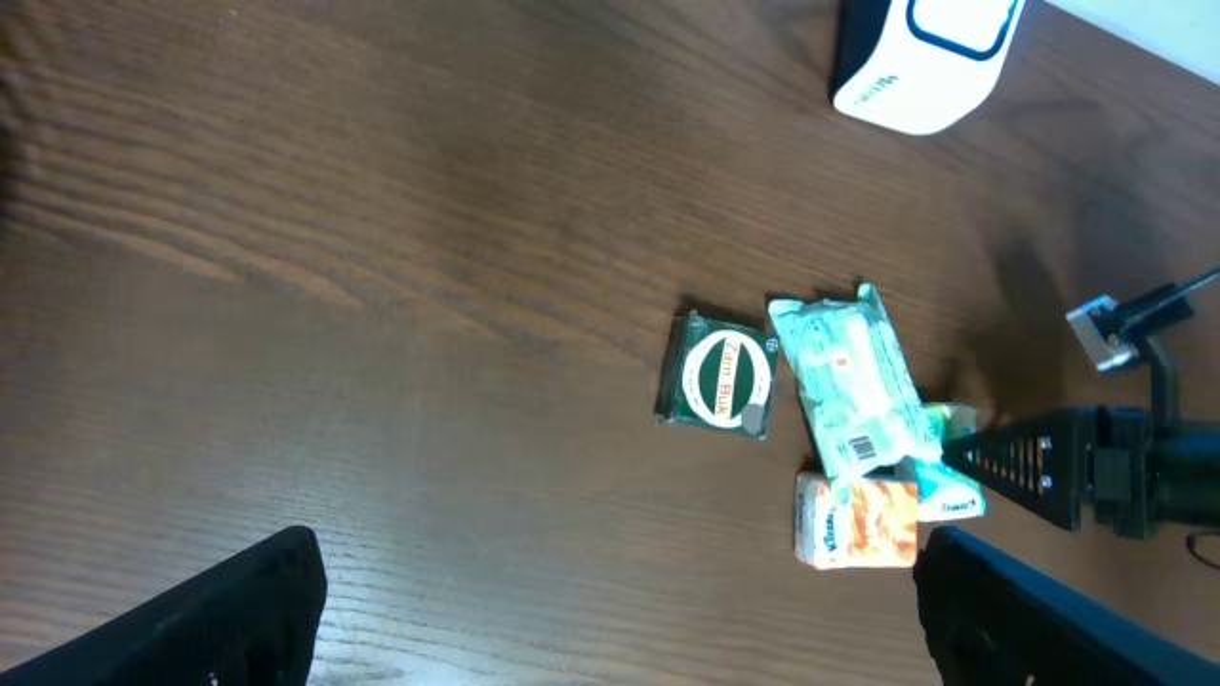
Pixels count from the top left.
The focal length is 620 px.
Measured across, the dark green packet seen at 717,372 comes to 2.5 inches.
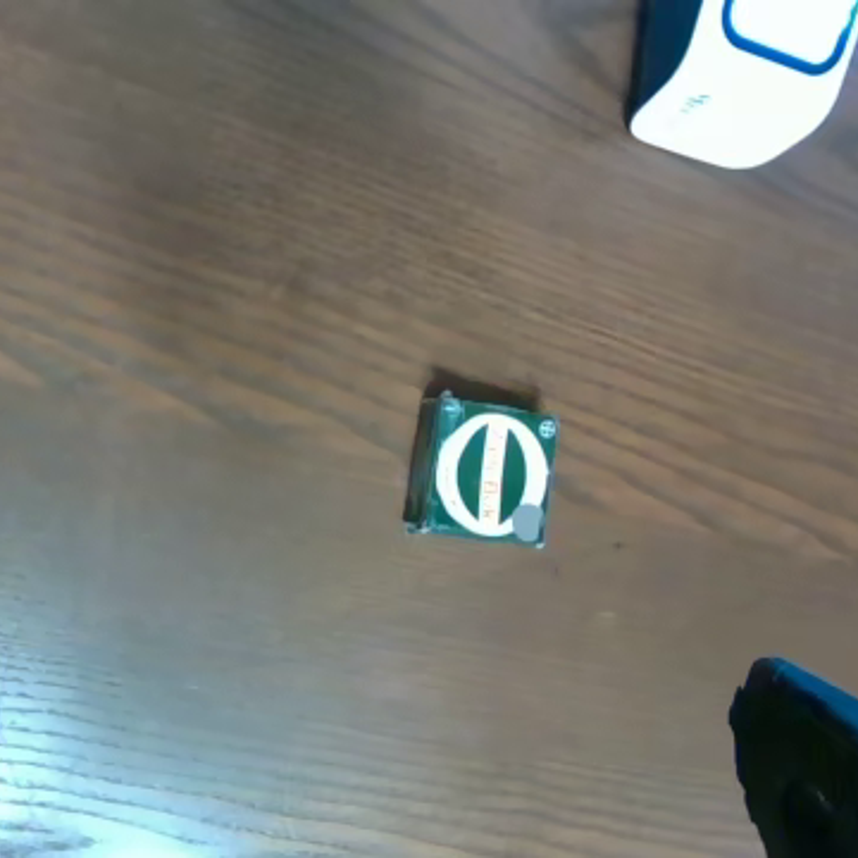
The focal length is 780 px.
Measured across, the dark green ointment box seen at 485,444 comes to 2.6 inches.
